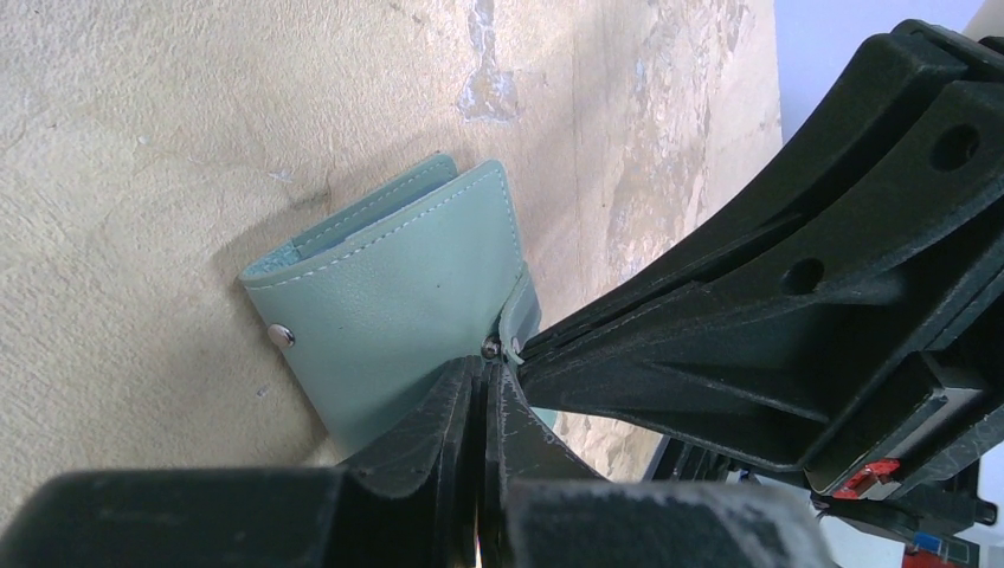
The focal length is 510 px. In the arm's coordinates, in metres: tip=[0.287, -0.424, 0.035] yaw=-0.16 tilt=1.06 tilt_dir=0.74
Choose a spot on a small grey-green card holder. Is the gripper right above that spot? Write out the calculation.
Small grey-green card holder: at (385, 292)
Where the gripper would land: (425, 356)
Error right in the image ≈ -0.031 m
Error up in the image ≈ 0.024 m
Image right, in the arm's axes = (cos(yaw), sin(yaw)) = (cos(-0.16), sin(-0.16)) = (0.987, -0.159)
Image up, in the arm's axes = (-sin(yaw), cos(yaw)) = (0.159, 0.987)
Move = error right · image right + error up · image up = -0.031 · (0.987, -0.159) + 0.024 · (0.159, 0.987) = (-0.027, 0.029) m
Goal = tip + move = (0.287, -0.424) + (-0.027, 0.029) = (0.260, -0.395) m
Distance to move = √((-0.027)² + 0.029²) = 0.040 m
Lined up (within 0.02 m)? 0.040 ≥ 0.02, so no
